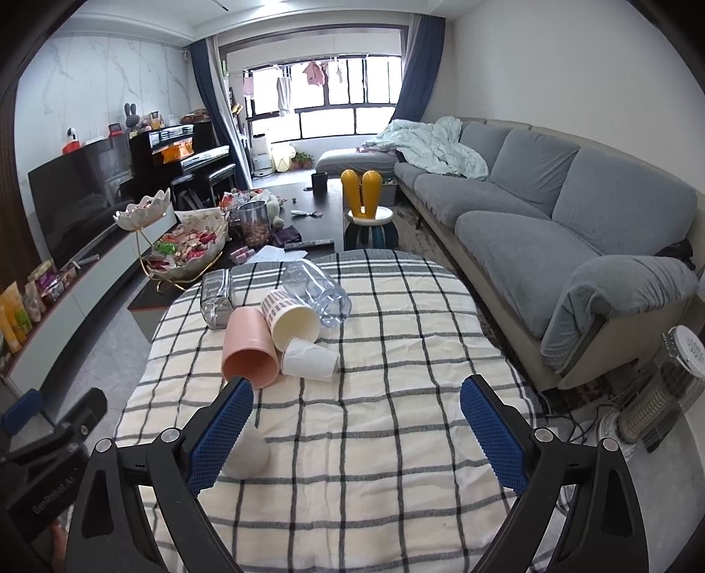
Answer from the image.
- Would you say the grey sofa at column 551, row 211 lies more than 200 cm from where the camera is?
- No
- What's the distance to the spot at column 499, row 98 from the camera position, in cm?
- 167.1 cm
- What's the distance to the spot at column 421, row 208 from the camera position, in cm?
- 166.4 cm
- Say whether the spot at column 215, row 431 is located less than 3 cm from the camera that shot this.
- No
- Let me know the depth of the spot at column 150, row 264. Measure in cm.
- 62.1 cm
